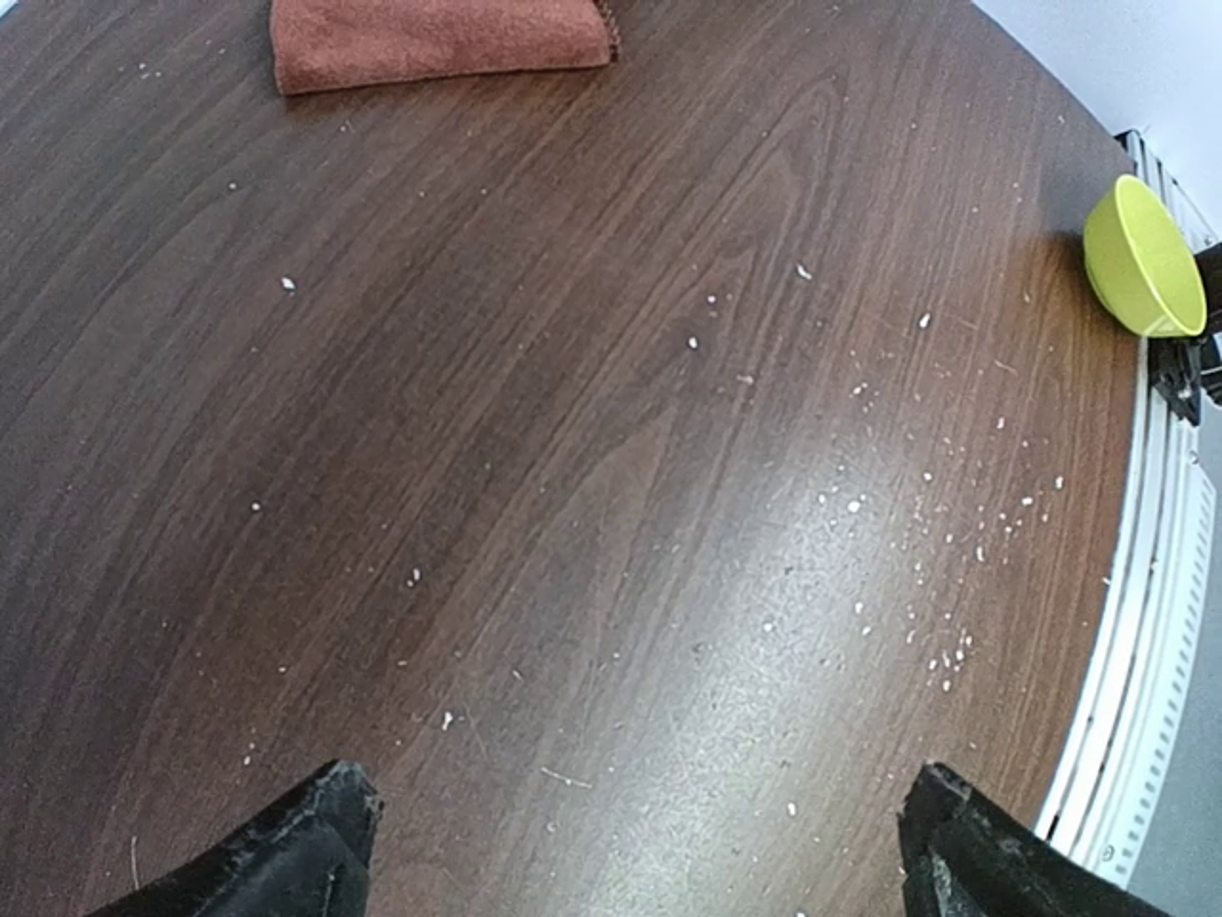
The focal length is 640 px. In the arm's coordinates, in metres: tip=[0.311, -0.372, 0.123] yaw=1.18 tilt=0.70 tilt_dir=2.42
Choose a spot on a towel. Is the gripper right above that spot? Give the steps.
Towel: at (329, 42)
Going straight down, the gripper lands at: (542, 716)
Error right in the image ≈ -0.106 m
Error up in the image ≈ 0.246 m
Image right, in the arm's axes = (cos(yaw), sin(yaw)) = (cos(1.18), sin(1.18)) = (0.381, 0.925)
Image up, in the arm's axes = (-sin(yaw), cos(yaw)) = (-0.925, 0.381)
Move = error right * image right + error up * image up = -0.106 * (0.381, 0.925) + 0.246 * (-0.925, 0.381) = (-0.268, -0.004) m
Target = tip + move = (0.311, -0.372) + (-0.268, -0.004) = (0.043, -0.376) m
Length of the move = sqrt((-0.268)^2 + (-0.004)^2) = 0.268 m
Lined up (within 0.02 m)? 0.268 >= 0.02, so no
